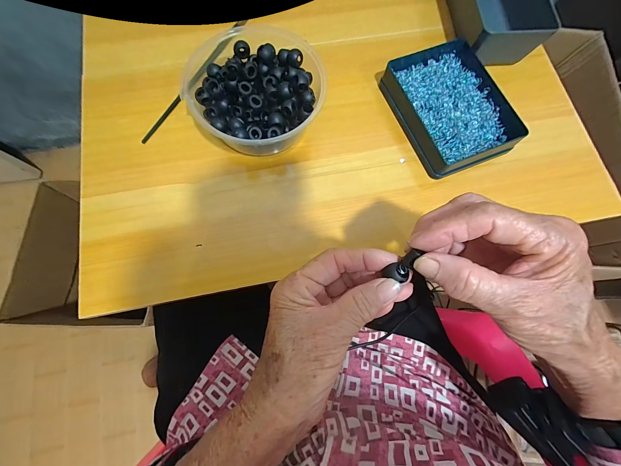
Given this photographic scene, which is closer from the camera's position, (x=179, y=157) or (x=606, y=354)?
(x=606, y=354)

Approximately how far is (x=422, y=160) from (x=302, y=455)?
0.314 m

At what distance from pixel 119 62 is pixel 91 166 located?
148mm

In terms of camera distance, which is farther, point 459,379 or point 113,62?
point 113,62

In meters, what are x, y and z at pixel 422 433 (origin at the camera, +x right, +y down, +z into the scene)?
(0.098, 0.175, 0.242)

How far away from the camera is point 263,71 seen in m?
0.309

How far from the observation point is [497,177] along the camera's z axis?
33.5 centimetres

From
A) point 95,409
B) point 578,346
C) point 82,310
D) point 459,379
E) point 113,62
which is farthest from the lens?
point 95,409

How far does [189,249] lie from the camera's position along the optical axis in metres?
0.290

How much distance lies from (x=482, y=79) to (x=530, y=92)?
0.287ft

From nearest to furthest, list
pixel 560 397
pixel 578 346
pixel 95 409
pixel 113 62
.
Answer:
pixel 578 346 → pixel 560 397 → pixel 113 62 → pixel 95 409

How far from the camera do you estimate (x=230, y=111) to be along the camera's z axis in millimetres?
309

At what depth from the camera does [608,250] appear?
56.3cm

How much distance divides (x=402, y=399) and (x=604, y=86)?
0.781 meters

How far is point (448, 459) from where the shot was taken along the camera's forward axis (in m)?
0.206

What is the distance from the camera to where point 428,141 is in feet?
0.995

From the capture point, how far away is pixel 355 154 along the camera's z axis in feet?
1.069

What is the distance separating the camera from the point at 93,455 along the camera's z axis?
0.657m

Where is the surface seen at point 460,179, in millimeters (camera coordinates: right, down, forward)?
(175, -63, 326)

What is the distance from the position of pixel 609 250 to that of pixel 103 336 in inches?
47.11

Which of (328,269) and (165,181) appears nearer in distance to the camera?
(328,269)

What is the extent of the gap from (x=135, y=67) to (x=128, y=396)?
774 mm

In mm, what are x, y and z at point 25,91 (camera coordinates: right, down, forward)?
(-734, -364, 707)
